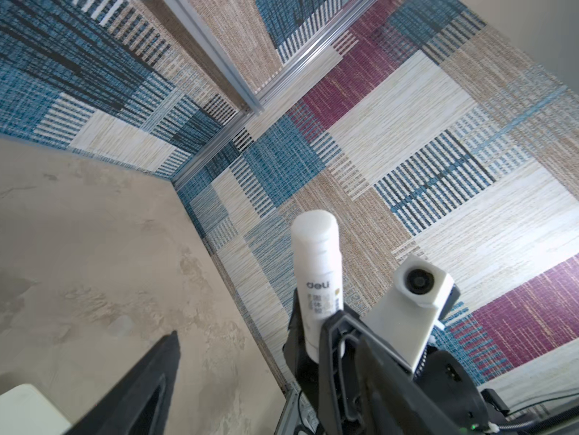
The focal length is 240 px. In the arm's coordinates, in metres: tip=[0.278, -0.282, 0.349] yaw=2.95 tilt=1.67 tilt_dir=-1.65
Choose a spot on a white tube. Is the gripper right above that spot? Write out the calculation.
White tube: pixel (314, 227)
Where the gripper would land: below the picture
Error right in the picture ~ -0.010 m
Error up in the picture ~ 0.035 m
Picture right, in the arm's axes = (cos(yaw), sin(yaw)) = (cos(2.95), sin(2.95)) = (-0.982, 0.190)
Picture up, in the arm's axes = (-sin(yaw), cos(yaw)) = (-0.190, -0.982)
Move = error right * picture right + error up * picture up = -0.010 * (-0.982, 0.190) + 0.035 * (-0.190, -0.982) = (0.003, -0.036) m
Goal = tip + move = (0.278, -0.282) + (0.003, -0.036) = (0.281, -0.318) m
Length of the move = sqrt(0.003**2 + (-0.036)**2) = 0.036 m
Lined up (within 0.02 m)? 0.036 >= 0.02, so no
